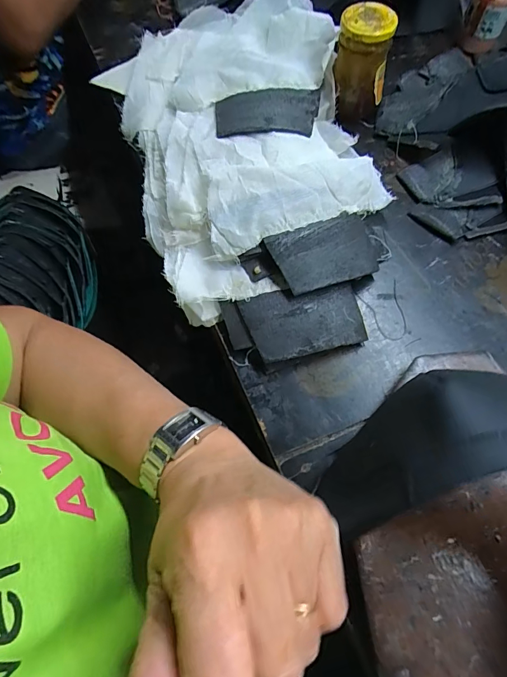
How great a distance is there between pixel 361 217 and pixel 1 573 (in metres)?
0.401

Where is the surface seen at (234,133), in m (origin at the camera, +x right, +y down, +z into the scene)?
(-0.020, -0.222, 0.423)

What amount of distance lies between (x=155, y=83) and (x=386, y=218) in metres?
0.370

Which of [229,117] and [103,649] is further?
[229,117]

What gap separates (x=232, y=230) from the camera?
0.377 metres

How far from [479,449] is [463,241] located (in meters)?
0.324

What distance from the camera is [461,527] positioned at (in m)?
0.291

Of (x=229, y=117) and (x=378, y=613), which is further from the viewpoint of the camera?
(x=229, y=117)

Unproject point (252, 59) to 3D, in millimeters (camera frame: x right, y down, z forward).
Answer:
(-2, -349, 483)

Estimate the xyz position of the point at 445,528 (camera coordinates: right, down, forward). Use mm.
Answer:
(141, 139, 291)

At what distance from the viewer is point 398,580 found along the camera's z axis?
28.1 cm

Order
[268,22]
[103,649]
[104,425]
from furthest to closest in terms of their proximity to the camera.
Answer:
[268,22], [104,425], [103,649]

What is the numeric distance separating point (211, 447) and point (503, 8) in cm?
61.9

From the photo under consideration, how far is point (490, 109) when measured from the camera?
38.7 centimetres

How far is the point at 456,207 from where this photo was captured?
1.381 feet

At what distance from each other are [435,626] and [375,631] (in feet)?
0.134

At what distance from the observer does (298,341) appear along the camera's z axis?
0.356 metres

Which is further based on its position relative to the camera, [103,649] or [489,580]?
[489,580]

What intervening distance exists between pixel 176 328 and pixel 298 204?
865 millimetres

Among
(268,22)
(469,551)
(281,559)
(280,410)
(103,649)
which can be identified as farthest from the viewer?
(268,22)

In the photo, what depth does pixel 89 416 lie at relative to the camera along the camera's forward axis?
0.868 ft

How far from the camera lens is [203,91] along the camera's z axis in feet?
1.534

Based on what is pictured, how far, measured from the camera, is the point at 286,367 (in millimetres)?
371
